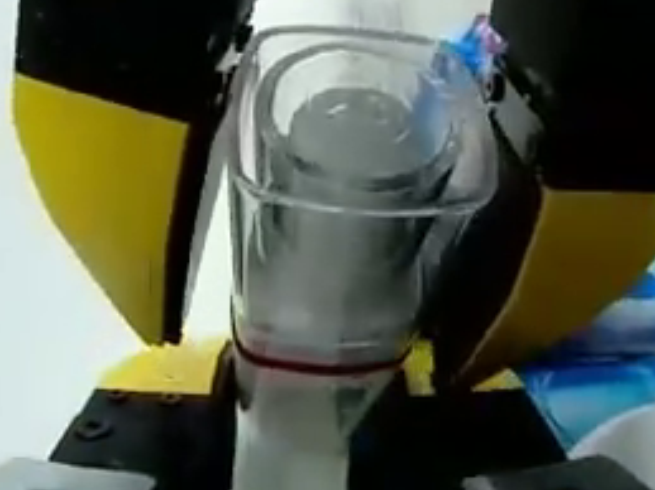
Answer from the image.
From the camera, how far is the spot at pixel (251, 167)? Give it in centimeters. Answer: That's 6.0 centimeters.
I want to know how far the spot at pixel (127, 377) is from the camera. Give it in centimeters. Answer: Roughly 9.3 centimeters.
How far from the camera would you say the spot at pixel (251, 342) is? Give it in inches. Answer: Around 3.2 inches.
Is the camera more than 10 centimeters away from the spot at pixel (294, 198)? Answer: Nope.
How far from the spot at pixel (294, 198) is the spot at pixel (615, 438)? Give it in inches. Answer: Approximately 3.1 inches.
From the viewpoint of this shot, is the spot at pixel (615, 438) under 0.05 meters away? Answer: Nope.
